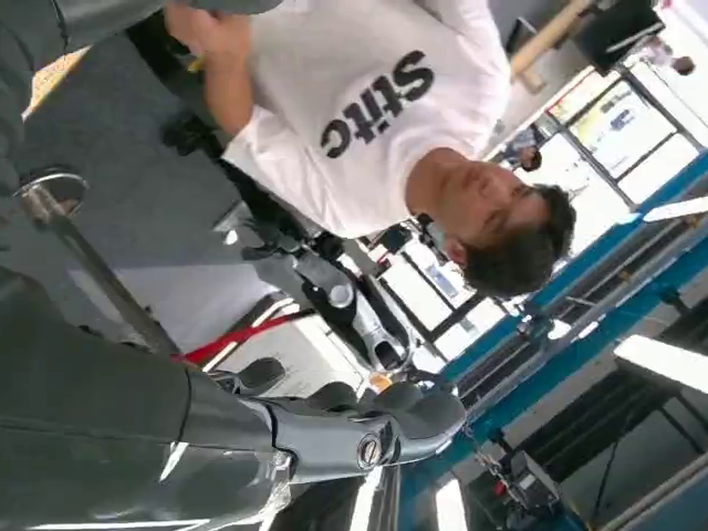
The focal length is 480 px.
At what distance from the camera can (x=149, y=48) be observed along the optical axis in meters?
0.890

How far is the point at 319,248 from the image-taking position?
1909 millimetres

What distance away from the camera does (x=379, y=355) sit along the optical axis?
1764mm

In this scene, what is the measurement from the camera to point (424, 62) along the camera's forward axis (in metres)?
0.848

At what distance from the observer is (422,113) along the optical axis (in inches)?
33.94

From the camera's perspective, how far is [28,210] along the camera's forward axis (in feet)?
5.738
